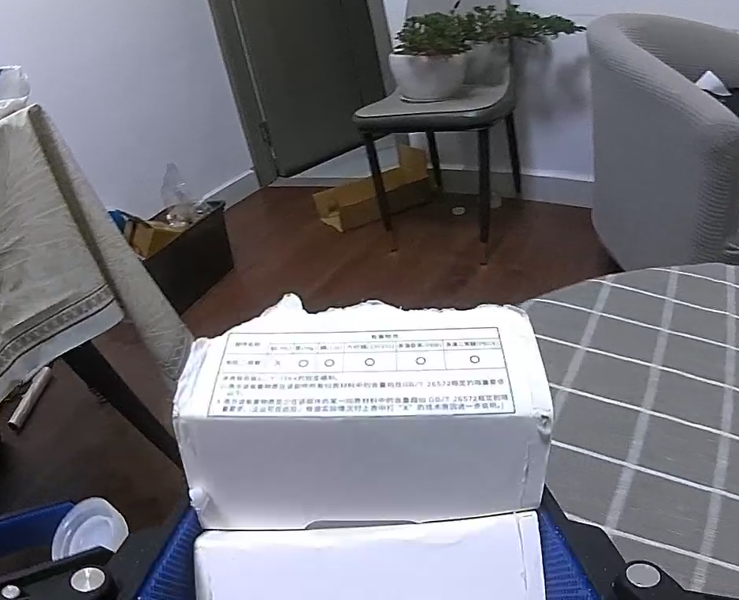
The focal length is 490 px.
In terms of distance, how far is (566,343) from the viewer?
0.24 metres

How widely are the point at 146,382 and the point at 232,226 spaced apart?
984 mm

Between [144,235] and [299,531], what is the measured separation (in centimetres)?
147.2

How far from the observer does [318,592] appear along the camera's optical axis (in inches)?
3.34

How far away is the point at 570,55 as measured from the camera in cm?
129.7

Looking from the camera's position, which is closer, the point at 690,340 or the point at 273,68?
the point at 690,340

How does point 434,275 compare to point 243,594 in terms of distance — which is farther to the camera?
point 434,275

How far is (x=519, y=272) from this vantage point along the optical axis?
4.157ft

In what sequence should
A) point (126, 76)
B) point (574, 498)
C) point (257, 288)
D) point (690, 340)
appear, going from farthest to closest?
point (126, 76)
point (257, 288)
point (690, 340)
point (574, 498)

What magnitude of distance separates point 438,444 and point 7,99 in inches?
31.00

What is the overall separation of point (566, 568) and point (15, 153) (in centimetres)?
59.0

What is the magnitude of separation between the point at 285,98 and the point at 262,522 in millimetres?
2496

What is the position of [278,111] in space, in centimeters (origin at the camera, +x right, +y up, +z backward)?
(-45.2, 96.6, -231.0)

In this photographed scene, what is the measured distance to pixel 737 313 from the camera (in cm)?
23.0

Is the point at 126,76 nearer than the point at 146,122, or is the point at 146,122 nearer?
the point at 126,76

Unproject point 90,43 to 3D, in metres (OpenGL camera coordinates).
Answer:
(-1.061, 1.027, -1.467)

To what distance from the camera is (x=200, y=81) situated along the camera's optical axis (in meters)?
1.97

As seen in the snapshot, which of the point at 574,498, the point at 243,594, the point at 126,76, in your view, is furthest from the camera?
the point at 126,76

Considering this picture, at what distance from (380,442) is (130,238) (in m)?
1.53

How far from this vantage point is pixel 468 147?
5.493ft

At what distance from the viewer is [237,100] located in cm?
216.4

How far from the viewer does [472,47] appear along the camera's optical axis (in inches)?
49.79

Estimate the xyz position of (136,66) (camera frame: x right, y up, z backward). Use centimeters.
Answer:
(-94.4, 99.1, -167.4)
